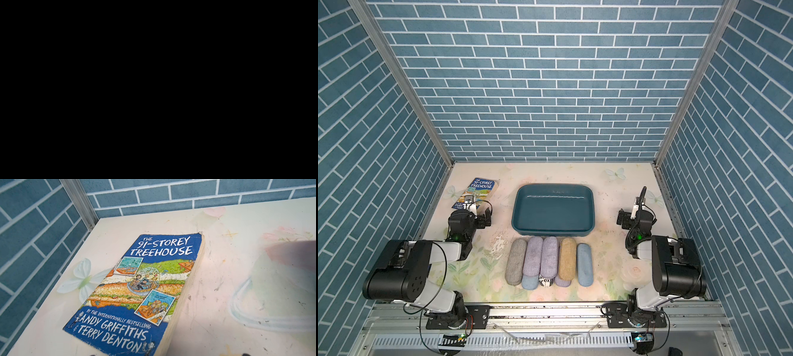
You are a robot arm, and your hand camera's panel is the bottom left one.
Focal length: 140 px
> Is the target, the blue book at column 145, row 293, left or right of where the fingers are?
left
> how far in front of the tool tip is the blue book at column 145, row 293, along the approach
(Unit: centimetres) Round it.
10
